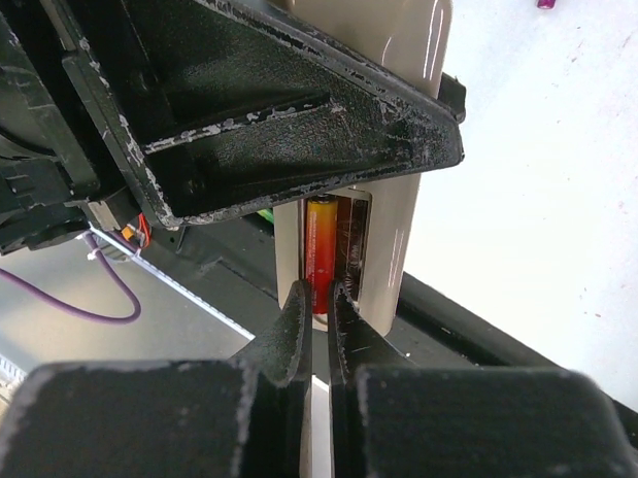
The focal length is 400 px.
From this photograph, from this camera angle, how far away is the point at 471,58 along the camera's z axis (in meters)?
0.289

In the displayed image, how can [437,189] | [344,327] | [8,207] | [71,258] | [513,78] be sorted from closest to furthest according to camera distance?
[344,327] → [8,207] → [513,78] → [437,189] → [71,258]

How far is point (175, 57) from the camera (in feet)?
0.343

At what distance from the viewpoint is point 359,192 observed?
127 mm

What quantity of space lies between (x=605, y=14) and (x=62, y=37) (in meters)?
0.307

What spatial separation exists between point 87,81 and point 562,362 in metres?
0.387

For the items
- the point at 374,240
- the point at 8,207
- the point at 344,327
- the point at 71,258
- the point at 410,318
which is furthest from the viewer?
the point at 71,258

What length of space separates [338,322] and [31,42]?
101 mm

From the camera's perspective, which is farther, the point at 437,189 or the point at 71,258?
the point at 71,258

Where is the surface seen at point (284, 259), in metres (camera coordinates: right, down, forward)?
(-0.013, 0.008, 0.153)

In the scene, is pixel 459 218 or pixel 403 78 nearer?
pixel 403 78

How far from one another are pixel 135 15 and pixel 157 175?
40mm

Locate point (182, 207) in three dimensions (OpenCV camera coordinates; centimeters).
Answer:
(-3.9, -0.9, 11.6)

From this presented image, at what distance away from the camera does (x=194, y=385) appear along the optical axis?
3.3 cm

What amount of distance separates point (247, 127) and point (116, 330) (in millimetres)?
511

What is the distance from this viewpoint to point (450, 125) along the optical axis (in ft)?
0.317

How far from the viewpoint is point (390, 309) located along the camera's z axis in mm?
156

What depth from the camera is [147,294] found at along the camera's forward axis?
0.486m

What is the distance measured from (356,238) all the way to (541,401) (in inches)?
4.34

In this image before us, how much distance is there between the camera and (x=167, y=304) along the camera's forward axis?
480 millimetres

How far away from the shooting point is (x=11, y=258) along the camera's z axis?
1.827 feet

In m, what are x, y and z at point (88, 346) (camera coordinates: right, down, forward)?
(-0.325, 0.152, 0.566)

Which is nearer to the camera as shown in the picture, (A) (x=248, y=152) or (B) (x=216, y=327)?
(A) (x=248, y=152)
